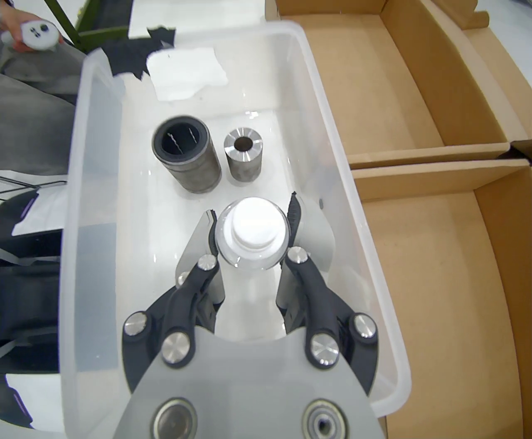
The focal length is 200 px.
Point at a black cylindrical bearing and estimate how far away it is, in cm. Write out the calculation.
Location: (183, 146)
Endpoints: (164, 122), (218, 183)
Apparent size = √((218 − 164)² + (183 − 122)²) = 81 px
Actual size ≈ 7.8 cm
Distance from the camera = focal length × actual size ÷ apparent size = 200 × 7.8 ÷ 81 = 19.3 cm
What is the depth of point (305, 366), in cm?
5.4
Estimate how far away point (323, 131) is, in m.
0.150
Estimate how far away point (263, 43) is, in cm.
18.2
